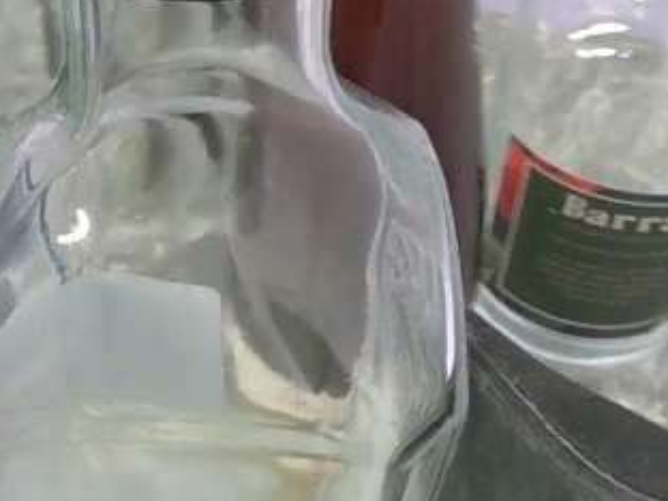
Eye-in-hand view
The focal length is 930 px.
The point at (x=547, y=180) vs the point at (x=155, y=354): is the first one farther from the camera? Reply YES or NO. YES
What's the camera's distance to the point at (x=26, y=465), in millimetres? Depth: 100 mm.
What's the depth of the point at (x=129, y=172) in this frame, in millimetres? It's about 95 mm away.
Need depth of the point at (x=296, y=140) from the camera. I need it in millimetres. 98 mm from the camera.
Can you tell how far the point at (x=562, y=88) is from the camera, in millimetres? About 309 mm from the camera.
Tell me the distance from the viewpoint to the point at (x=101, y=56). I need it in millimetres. Approximately 94 mm.
